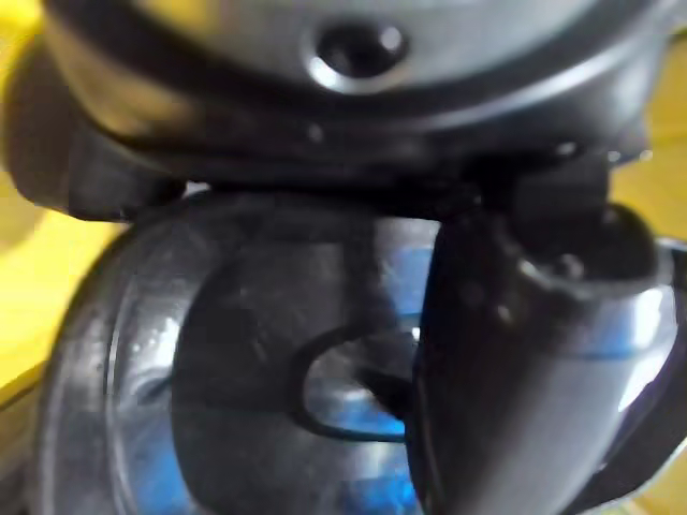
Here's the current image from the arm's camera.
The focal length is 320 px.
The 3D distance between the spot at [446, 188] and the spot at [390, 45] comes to 0.027 meters.
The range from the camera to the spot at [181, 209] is 0.067 meters.
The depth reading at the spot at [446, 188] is 0.062 meters.
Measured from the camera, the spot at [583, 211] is 0.049 meters away.
